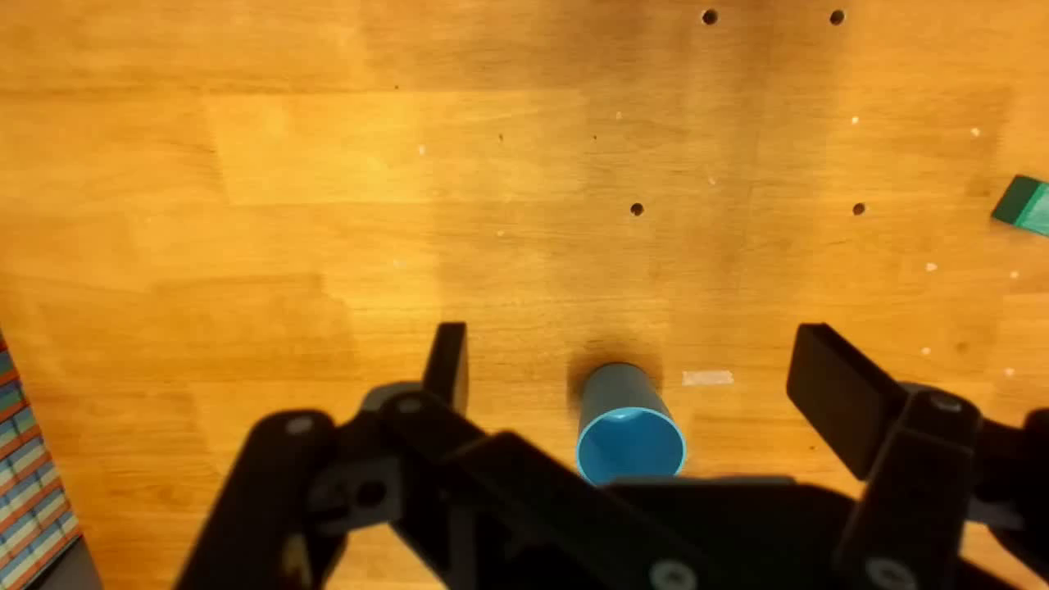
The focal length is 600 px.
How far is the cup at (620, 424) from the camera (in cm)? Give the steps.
True span ≈ 7.3 cm
Edges: (578, 424), (675, 424)
Apparent span = 675 - 578 = 97 px
Depth = focal length · true span / apparent span = 600 · 7.3 / 97 = 45.2 cm
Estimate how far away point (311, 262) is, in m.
0.474
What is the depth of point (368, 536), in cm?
57.5
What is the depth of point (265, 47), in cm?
41.9
